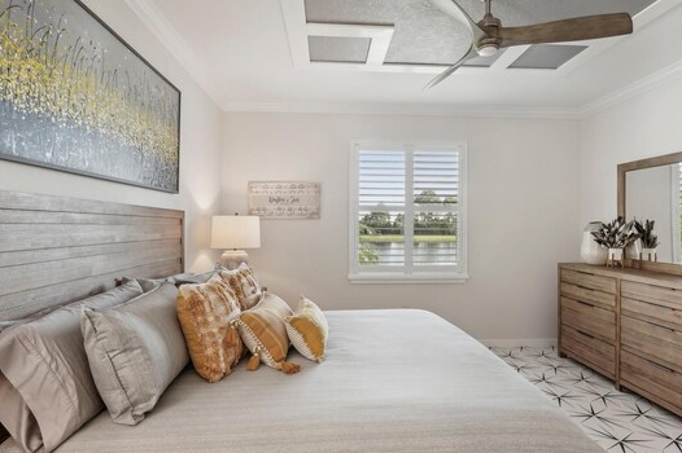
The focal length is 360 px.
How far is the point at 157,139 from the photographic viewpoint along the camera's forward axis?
2.35 metres

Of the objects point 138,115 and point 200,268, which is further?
point 200,268

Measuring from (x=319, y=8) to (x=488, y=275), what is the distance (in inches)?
122

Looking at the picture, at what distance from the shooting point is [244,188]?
3.87 meters

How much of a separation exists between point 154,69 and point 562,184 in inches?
159

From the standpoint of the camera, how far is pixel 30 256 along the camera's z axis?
53.3 inches

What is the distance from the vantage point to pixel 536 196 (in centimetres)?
397

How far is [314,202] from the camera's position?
3.87 m

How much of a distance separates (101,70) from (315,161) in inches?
89.8

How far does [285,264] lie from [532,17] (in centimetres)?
295

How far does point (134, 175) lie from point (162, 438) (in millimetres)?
1473

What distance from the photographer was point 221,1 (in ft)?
6.95

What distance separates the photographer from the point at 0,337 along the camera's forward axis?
43.8 inches

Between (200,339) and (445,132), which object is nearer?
(200,339)

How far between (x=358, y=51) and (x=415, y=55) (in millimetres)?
435

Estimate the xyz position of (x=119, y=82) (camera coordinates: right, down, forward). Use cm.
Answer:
(-116, -76, 194)

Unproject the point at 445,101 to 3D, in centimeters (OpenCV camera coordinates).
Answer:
(108, -129, 374)

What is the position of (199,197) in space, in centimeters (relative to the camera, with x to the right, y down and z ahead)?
(-123, -25, 320)

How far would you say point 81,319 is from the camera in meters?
1.28

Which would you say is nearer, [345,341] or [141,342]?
[141,342]

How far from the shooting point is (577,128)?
4.00 m

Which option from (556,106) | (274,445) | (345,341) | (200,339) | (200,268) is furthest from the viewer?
(556,106)

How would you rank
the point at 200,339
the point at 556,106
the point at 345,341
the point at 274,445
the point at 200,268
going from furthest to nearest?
1. the point at 556,106
2. the point at 200,268
3. the point at 345,341
4. the point at 200,339
5. the point at 274,445
